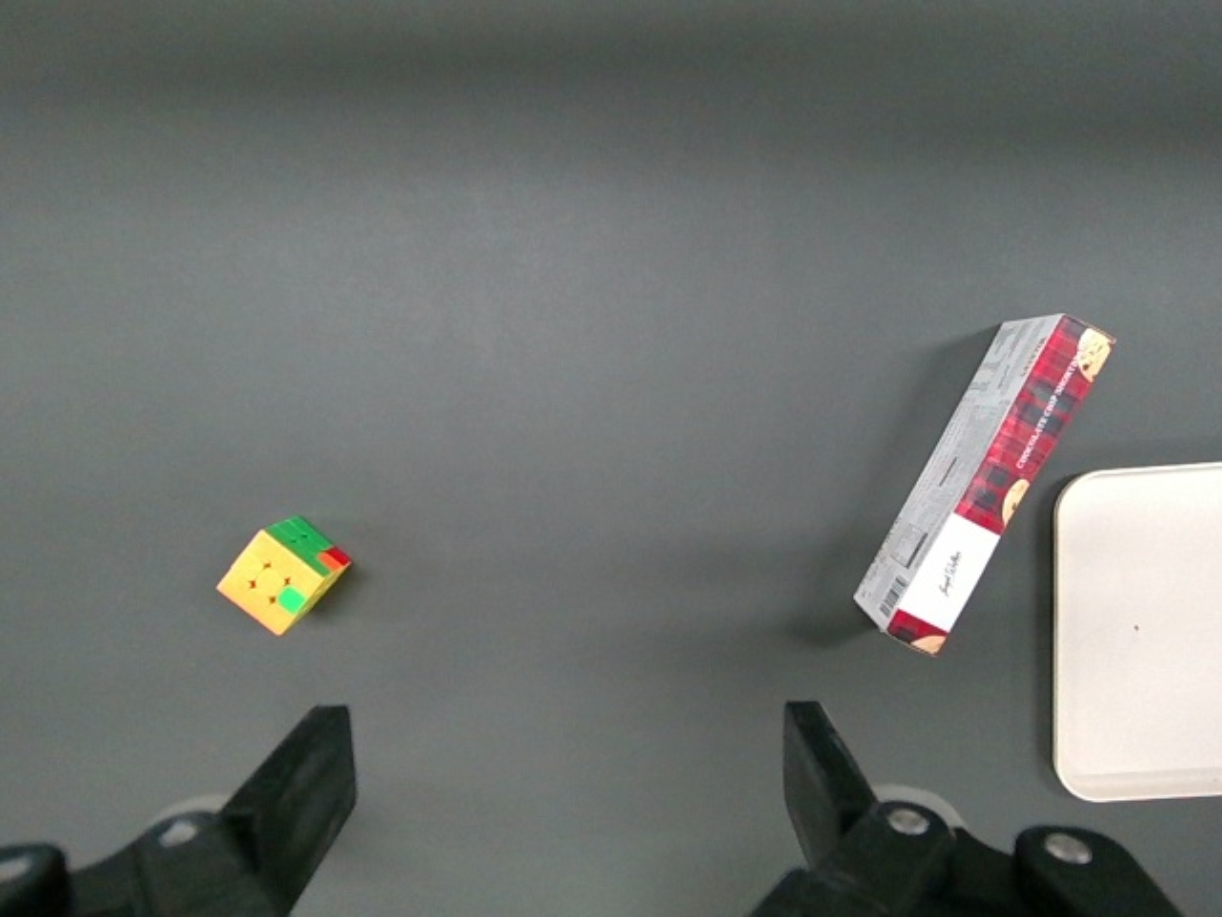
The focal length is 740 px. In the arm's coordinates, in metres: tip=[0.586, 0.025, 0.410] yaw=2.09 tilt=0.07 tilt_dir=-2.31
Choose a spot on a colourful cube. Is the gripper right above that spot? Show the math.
Colourful cube: at (283, 574)
Spot straight below the gripper: (609, 484)
Error right in the picture ≈ -0.232 m
Error up in the picture ≈ -0.056 m
Picture right, in the arm's axes = (cos(yaw), sin(yaw)) = (cos(2.09), sin(2.09)) = (-0.496, 0.868)
Picture up, in the arm's axes = (-sin(yaw), cos(yaw)) = (-0.868, -0.496)
Move = error right × picture right + error up × picture up = -0.232 × (-0.496, 0.868) + (-0.056) × (-0.868, -0.496) = (0.164, -0.174) m
Target = tip + move = (0.586, 0.025) + (0.164, -0.174) = (0.750, -0.149) m
Distance to move = √(0.164² + (-0.174)²) = 0.239 m
Lined up (within 0.02 m)? 0.239 ≥ 0.02, so no
